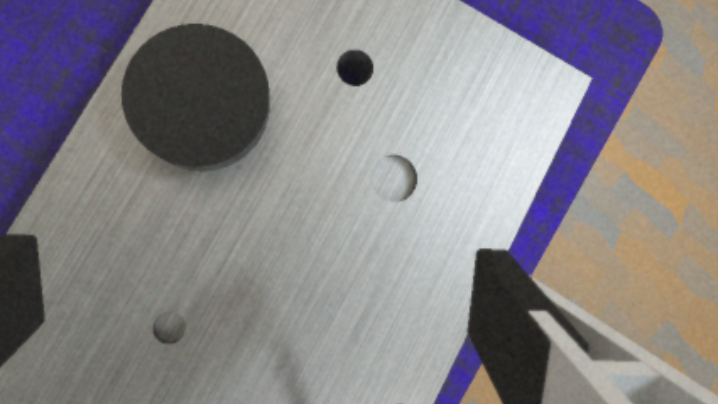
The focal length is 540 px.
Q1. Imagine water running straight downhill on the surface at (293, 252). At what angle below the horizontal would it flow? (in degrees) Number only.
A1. 0

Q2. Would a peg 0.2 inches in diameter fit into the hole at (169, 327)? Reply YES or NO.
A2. YES

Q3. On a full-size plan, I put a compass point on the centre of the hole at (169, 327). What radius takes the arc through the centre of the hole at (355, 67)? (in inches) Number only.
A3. 4.3

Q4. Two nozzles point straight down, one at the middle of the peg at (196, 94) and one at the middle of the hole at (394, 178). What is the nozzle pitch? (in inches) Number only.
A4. 2.8

